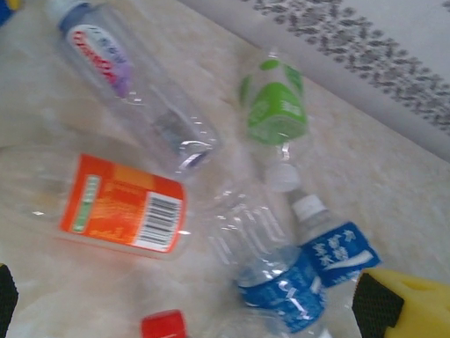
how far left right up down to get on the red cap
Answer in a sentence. Correction is 11mm to the left and 124mm down.
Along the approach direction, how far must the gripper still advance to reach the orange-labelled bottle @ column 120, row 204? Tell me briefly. 111mm forward.
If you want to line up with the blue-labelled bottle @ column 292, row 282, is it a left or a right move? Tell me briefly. Confirmed: right.
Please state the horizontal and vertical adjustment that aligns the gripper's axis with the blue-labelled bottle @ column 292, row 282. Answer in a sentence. Move the gripper 84mm to the right and 131mm down.
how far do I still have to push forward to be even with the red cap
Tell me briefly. 81mm ahead.
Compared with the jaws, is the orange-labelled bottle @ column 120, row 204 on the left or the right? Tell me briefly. Left, as far as I can tell.
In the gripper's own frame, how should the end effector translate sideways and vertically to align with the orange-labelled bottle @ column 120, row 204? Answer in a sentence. You'd move 39mm to the left and 49mm down.
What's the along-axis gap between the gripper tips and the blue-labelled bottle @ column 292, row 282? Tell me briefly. Roughly 128mm ahead of the tips.
